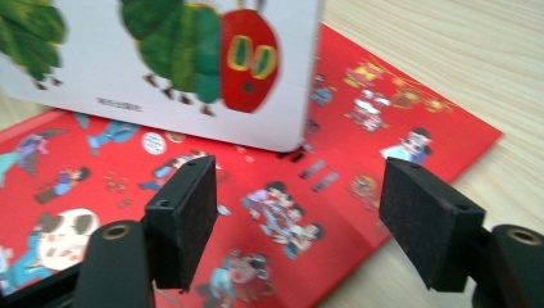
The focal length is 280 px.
the red book @ (358, 193) camera depth	125 millimetres
the spot at (134, 195) vs the spot at (449, 205) nearer	The spot at (449, 205)
3D dist the spot at (134, 195) to the spot at (298, 119)	84 millimetres
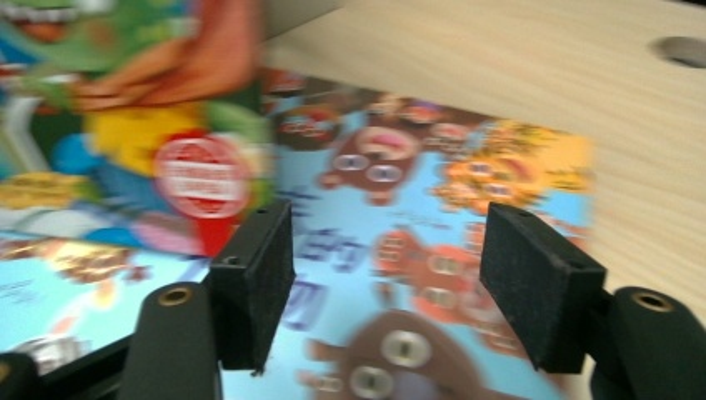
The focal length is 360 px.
the spot at (548, 64) camera depth	281 millimetres
the animal book @ (433, 250) vs the spot at (258, 234) nearer	The spot at (258, 234)
3D dist the spot at (342, 169) to the animal book @ (433, 250)	61 millimetres
